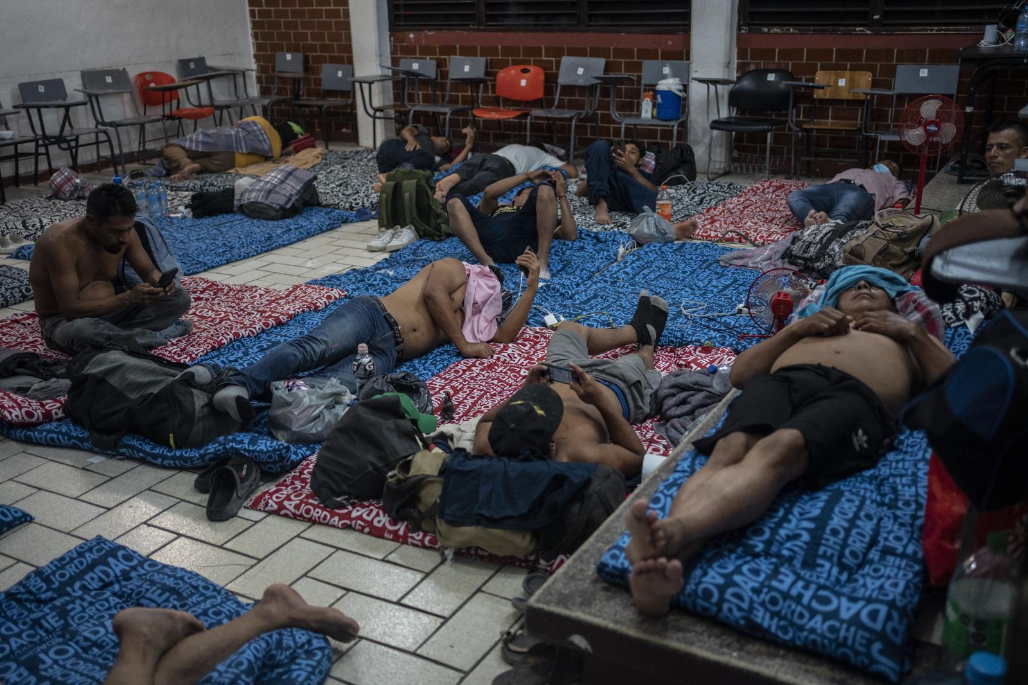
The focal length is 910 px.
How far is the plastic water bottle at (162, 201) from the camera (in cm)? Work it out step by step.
Opposite edges: (161, 182), (163, 217)
Actual size ≈ 31.3 cm
Size in pixels = √((163 − 161)² + (217 − 182)²) = 35 px
Depth = focal length × actual size ÷ size in pixels = 910 × 31.3 ÷ 35 = 813.8 cm
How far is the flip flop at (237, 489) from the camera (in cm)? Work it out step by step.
Opposite edges: (252, 460), (206, 517)
Actual size ≈ 28.5 cm
Size in pixels = √((252 − 206)² + (517 − 460)²) = 73 px
Depth = focal length × actual size ÷ size in pixels = 910 × 28.5 ÷ 73 = 355.3 cm
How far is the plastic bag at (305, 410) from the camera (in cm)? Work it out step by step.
Opposite edges: (271, 397), (354, 397)
Actual size ≈ 35.3 cm
Size in pixels = 354 − 271 = 83 px
Depth = focal length × actual size ÷ size in pixels = 910 × 35.3 ÷ 83 = 387.0 cm
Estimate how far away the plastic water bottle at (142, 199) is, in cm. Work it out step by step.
Opposite edges: (140, 180), (143, 215)
Actual size ≈ 31.5 cm
Size in pixels = √((143 − 140)² + (215 − 180)²) = 35 px
Depth = focal length × actual size ÷ size in pixels = 910 × 31.5 ÷ 35 = 819.0 cm
